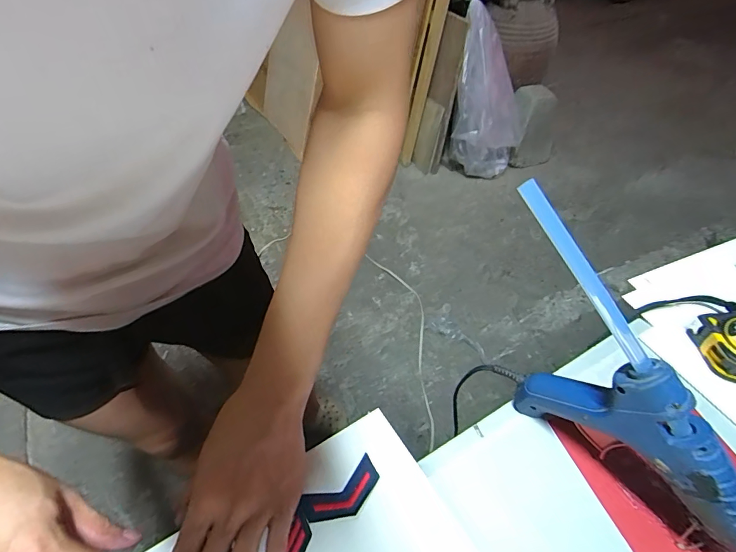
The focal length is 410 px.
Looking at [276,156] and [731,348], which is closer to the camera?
[731,348]

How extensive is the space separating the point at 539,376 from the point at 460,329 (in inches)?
36.64

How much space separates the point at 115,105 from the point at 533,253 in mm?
1767

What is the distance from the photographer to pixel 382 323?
4.348ft

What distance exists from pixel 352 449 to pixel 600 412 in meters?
0.20

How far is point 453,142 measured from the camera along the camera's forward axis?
1.73 m

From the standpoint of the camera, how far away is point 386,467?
34.6 centimetres

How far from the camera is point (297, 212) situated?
0.33 meters

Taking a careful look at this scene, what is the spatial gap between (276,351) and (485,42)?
5.211 ft

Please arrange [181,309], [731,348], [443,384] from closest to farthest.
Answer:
[731,348], [181,309], [443,384]

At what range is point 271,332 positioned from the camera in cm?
32.7

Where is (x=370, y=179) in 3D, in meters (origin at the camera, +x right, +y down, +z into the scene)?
(0.002, -0.073, 0.312)

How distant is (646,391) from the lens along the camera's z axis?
279mm

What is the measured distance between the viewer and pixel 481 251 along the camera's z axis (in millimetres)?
1598

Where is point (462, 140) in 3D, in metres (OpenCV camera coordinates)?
(0.378, -0.547, 1.678)

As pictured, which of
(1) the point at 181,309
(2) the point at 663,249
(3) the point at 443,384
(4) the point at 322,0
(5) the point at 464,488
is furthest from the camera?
(2) the point at 663,249

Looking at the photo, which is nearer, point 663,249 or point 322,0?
point 322,0

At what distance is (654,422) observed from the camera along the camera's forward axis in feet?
0.93

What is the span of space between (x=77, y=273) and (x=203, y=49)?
23.8 cm

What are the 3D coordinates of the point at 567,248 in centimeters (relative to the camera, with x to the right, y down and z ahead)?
(13.0, -1.8, 27.4)

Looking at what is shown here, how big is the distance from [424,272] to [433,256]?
3.41 inches

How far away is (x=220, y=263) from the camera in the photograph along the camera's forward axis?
0.45m

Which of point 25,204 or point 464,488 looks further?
point 464,488
